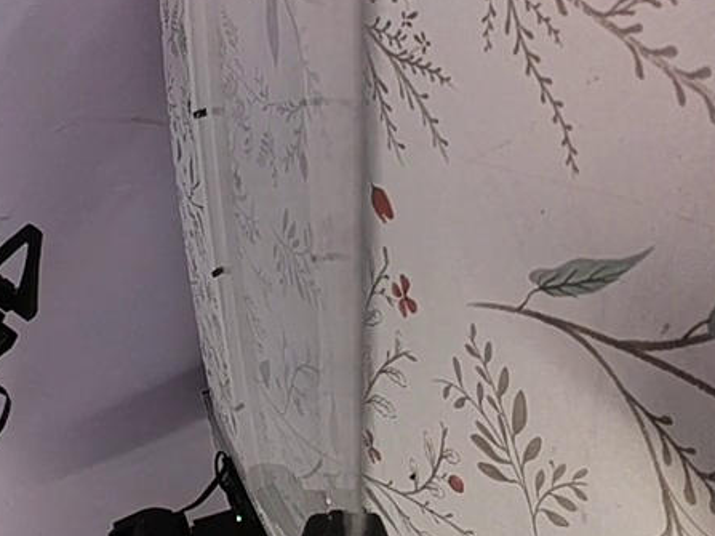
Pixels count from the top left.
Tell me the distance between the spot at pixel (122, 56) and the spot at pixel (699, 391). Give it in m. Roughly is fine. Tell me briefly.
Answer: distance from the spot at pixel (122, 56) to the spot at pixel (699, 391) is roughly 0.60 m
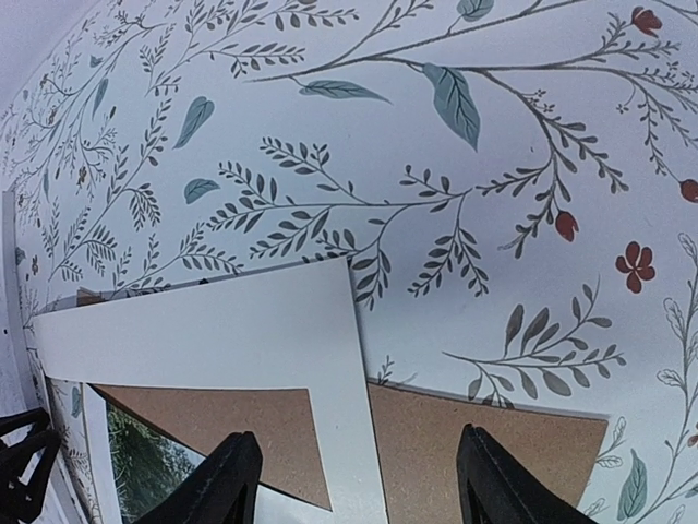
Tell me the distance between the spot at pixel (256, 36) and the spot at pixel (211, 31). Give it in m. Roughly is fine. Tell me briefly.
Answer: distance from the spot at pixel (256, 36) to the spot at pixel (211, 31) is roughly 0.04 m
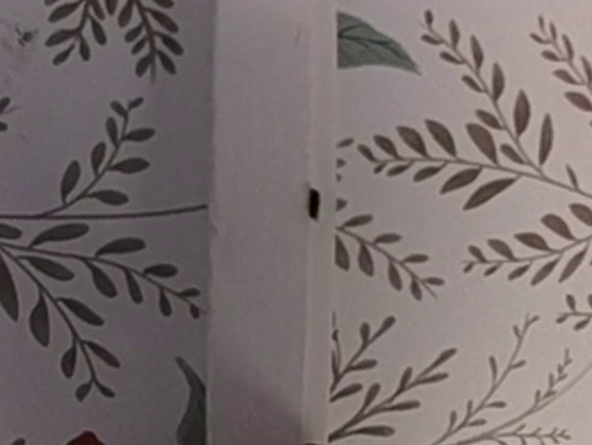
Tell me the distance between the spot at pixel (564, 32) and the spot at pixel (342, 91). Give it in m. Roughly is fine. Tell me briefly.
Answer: distance from the spot at pixel (564, 32) to the spot at pixel (342, 91) is roughly 0.05 m
